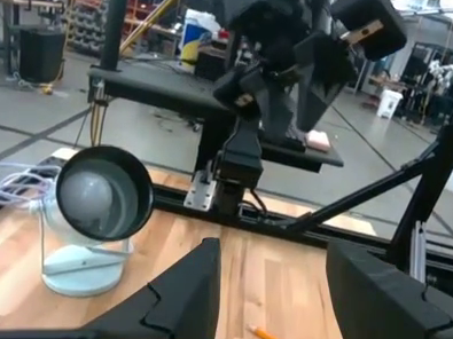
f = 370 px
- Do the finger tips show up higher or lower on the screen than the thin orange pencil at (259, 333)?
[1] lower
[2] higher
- 2
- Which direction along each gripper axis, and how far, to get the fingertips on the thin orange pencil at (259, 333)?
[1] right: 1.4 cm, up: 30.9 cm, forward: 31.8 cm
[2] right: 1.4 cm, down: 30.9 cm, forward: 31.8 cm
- 2
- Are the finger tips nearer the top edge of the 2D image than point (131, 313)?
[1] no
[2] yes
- 2
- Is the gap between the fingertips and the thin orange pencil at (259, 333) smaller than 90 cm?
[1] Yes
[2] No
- 1
